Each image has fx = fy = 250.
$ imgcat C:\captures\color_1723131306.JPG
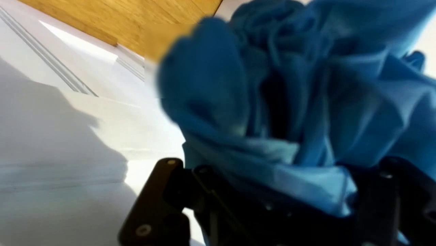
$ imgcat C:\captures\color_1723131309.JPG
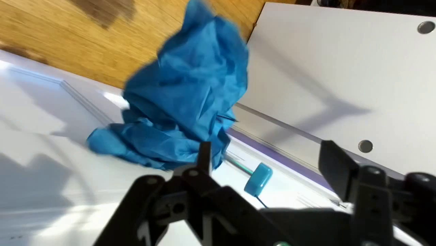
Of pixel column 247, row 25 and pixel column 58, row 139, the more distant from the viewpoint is pixel column 247, row 25.
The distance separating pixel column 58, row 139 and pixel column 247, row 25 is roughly 149 cm.
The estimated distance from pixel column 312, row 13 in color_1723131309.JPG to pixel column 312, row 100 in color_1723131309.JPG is 51 cm.
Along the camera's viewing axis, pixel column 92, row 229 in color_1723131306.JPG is 19 cm out.
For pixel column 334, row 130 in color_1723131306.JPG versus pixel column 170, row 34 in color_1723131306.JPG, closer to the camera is pixel column 334, row 130 in color_1723131306.JPG.
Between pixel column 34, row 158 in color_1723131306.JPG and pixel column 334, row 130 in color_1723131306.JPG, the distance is 22 cm.
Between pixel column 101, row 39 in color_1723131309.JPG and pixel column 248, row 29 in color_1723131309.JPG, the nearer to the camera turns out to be pixel column 101, row 39 in color_1723131309.JPG.
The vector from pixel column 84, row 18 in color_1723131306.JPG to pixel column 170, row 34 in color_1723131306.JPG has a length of 46 cm.
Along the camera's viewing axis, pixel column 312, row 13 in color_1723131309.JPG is 142 cm out.
